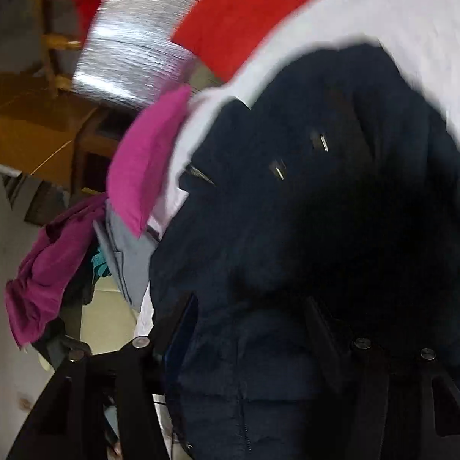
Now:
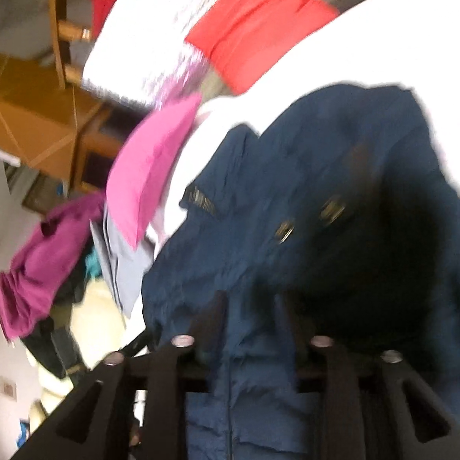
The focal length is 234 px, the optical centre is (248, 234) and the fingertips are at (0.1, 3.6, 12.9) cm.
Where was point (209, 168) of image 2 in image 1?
[204, 145]
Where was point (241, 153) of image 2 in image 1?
[232, 127]
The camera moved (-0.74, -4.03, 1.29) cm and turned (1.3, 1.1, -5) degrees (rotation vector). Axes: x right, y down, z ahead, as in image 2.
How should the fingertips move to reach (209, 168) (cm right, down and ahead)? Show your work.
In image 1: (204, 145)
Lens distortion: too large to triangulate
Estimated depth ≈ 33.0 cm
Right of the camera ≈ -5.7 cm
Down from the camera ≈ -9.7 cm
Offset = (right, down, depth) − fingertips = (-5.7, -9.7, 33.0) − (0.1, 3.6, 12.9) = (-5.8, -13.3, 20.1) cm
Would closing now pinch that exact spot? no
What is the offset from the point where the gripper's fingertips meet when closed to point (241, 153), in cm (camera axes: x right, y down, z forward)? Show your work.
In image 1: (232, 127)
Lens distortion: too large to triangulate
Estimated depth ≈ 30.3 cm
Right of the camera ≈ -1.0 cm
Down from the camera ≈ -11.0 cm
Offset = (right, down, depth) − fingertips = (-1.0, -11.0, 30.3) − (0.1, 3.6, 12.9) = (-1.1, -14.6, 17.4) cm
Would closing now pinch that exact spot? no
